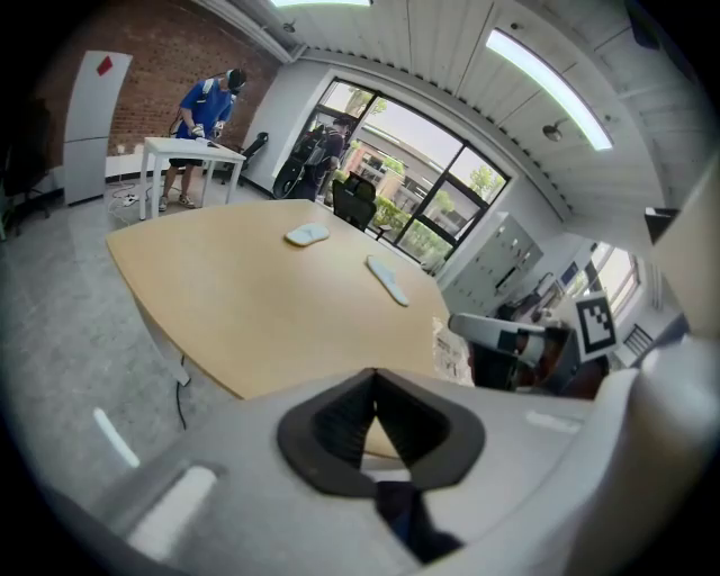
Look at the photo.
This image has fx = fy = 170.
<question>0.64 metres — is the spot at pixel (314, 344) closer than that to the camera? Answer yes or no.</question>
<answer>yes</answer>
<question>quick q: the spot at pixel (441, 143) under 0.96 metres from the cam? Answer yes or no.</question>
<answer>no</answer>
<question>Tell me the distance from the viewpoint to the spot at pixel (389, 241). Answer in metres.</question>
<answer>2.86 metres</answer>
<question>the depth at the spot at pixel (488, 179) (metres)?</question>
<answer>2.09 metres</answer>
